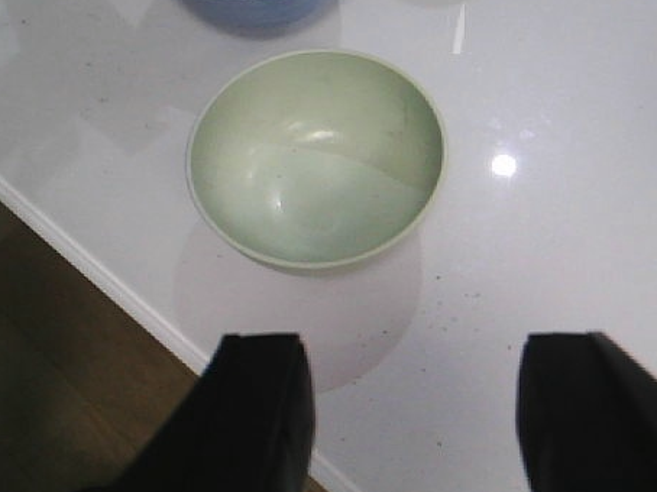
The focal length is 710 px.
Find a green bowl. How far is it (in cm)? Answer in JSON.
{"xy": [317, 151], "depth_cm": 41.2}
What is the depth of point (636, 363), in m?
0.100
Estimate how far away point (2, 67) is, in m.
0.463
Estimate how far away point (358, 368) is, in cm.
37.0
